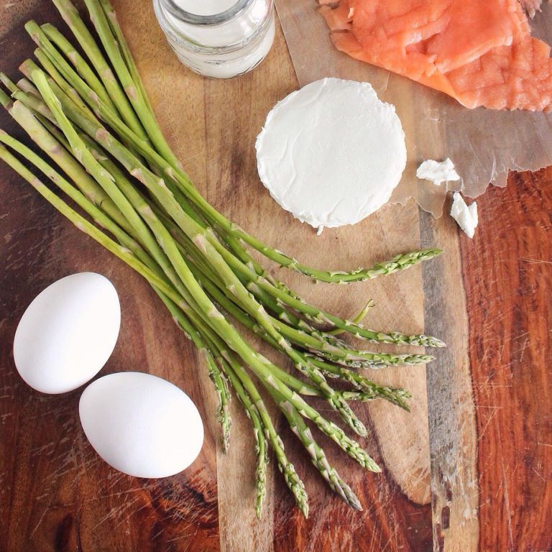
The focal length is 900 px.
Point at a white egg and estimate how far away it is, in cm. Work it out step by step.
Pixel: (141, 425)
Edge pixels: (81, 396), (198, 452)
Apparent span = √((198 − 81)² + (452 − 396)²) = 130 px
Actual span ≈ 5.7 cm
Depth = focal length × actual span / apparent span = 900 × 5.7 / 130 = 39.5 cm
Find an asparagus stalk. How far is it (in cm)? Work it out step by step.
Pixel: (253, 274)
Edge pixels: (31, 29), (443, 346)
Apparent span = √((443 − 31)² + (346 − 29)²) = 520 px
Actual span ≈ 24.0 cm
Depth = focal length × actual span / apparent span = 900 × 24.0 / 520 = 41.5 cm
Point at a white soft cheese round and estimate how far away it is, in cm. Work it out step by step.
Pixel: (332, 152)
Edge pixels: (272, 195), (394, 107)
Apparent span = √((394 − 272)² + (195 − 107)²) = 150 px
Actual span ≈ 7.2 cm
Depth = focal length × actual span / apparent span = 900 × 7.2 / 150 = 43.2 cm
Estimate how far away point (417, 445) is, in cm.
43.3
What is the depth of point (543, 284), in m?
0.440
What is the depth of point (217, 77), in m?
0.449
